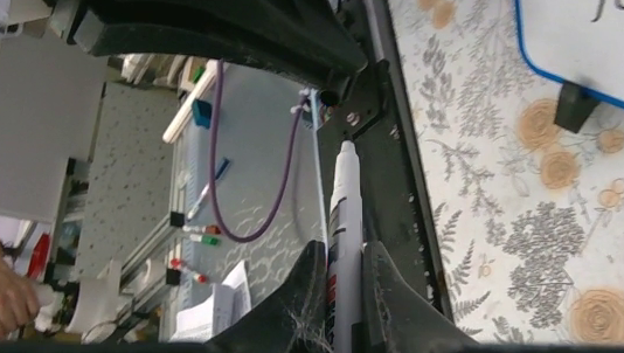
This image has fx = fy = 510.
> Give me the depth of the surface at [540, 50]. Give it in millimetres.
About 333 mm from the camera.
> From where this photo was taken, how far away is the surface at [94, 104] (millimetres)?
Around 2481 mm.
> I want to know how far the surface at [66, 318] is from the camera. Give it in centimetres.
Somewhere near 102.9 cm.
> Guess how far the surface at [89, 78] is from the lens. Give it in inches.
That's 99.3 in.
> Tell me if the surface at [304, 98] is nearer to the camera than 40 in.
Yep
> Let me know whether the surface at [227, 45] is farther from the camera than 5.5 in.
Yep
